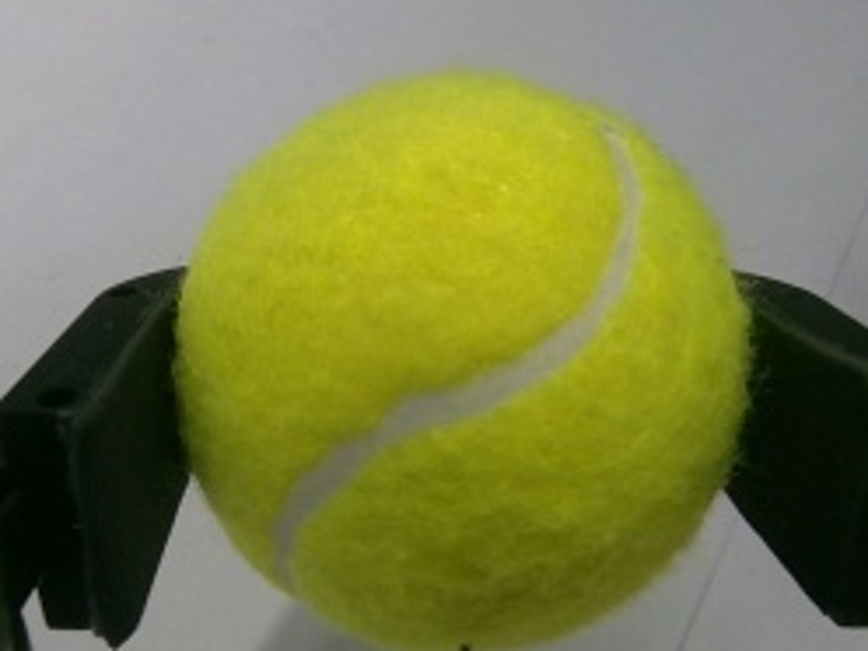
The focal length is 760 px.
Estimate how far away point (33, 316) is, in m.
0.190
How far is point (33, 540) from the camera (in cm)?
7.8
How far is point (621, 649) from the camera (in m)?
0.161
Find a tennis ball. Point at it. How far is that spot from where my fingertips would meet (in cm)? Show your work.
Where the fingertips would meet: at (432, 355), depth ≈ 10.8 cm
Tennis ball: at (463, 365), depth ≈ 7.3 cm
Forward = object depth - fingertip depth = 7.3 - 10.8 = -3.5 cm
Right of the fingertips ≈ 0.1 cm
Down from the fingertips ≈ 0.2 cm
Total distance = √(forward² + right² + down²) = √((-3.5)² + 0.1² + 0.2²) = 3.5 cm
